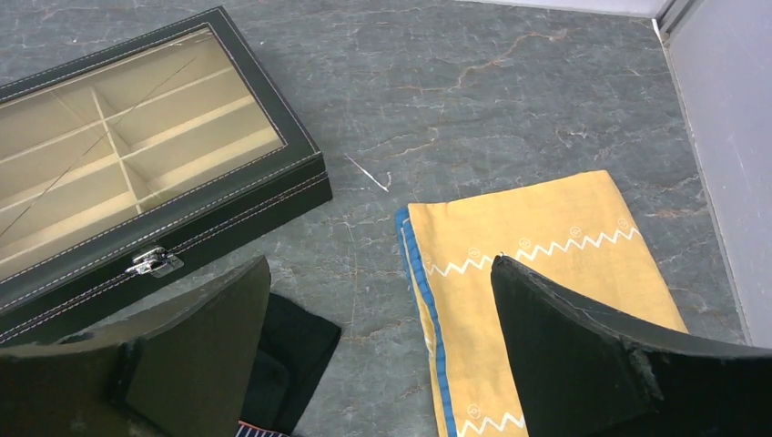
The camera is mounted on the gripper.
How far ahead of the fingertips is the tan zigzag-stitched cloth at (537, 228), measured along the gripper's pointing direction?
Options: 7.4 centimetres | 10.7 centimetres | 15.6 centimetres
15.6 centimetres
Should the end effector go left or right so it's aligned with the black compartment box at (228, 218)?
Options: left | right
left
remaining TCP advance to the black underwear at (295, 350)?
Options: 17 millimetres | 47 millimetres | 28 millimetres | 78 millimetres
47 millimetres
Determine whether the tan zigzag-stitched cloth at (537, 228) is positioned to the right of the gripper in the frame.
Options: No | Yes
Yes
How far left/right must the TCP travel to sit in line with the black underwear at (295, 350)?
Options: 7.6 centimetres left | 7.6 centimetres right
7.6 centimetres left
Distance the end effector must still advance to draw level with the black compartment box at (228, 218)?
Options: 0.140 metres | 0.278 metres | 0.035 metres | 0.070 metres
0.140 metres
